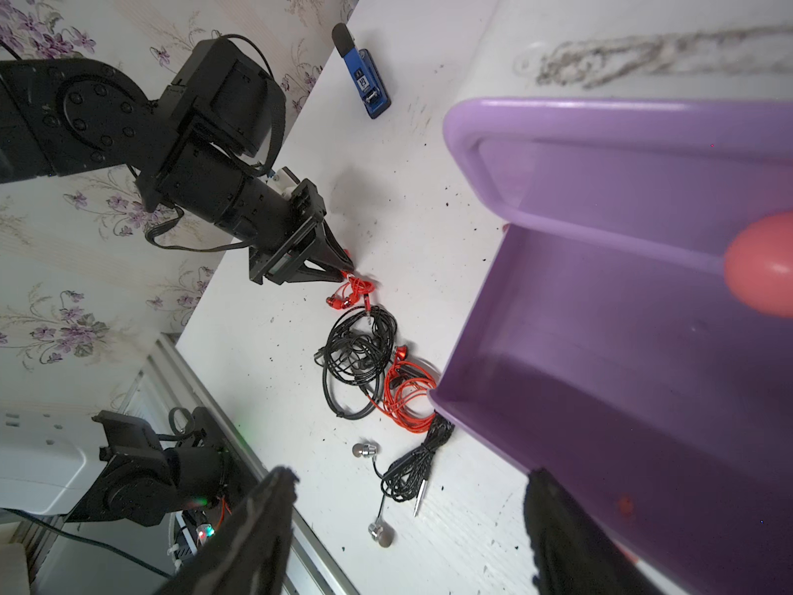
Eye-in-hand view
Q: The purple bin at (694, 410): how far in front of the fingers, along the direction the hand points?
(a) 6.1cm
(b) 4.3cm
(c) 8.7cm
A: (a) 6.1cm
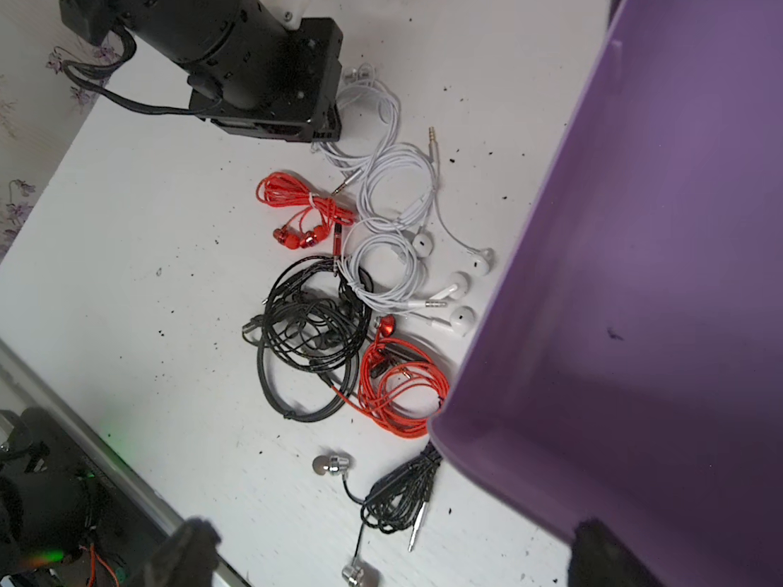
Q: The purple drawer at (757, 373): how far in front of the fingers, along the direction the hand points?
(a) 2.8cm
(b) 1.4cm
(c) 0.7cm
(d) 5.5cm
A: (d) 5.5cm
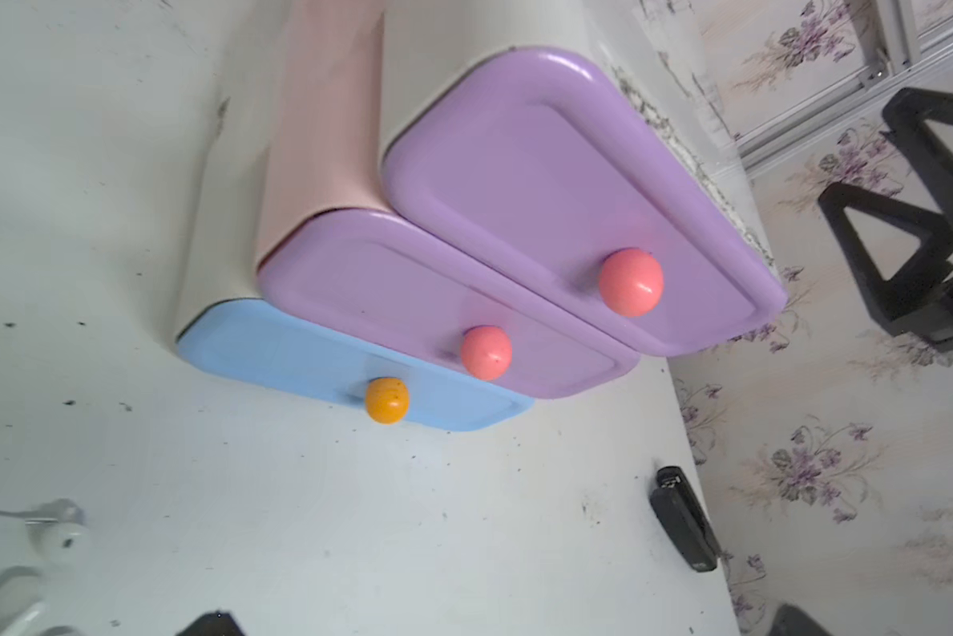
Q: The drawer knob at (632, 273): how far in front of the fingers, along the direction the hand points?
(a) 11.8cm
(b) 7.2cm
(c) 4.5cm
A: (a) 11.8cm
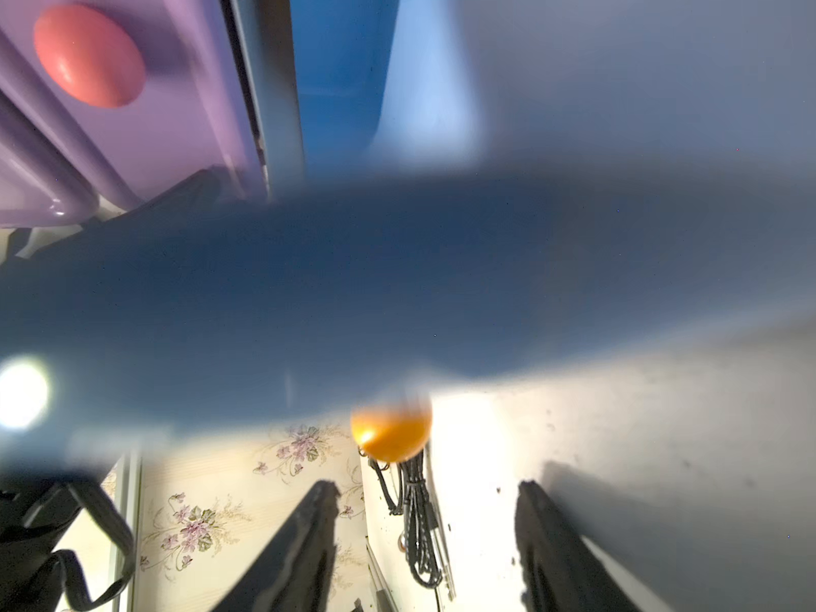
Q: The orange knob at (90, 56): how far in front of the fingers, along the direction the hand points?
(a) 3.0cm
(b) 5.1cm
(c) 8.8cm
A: (b) 5.1cm
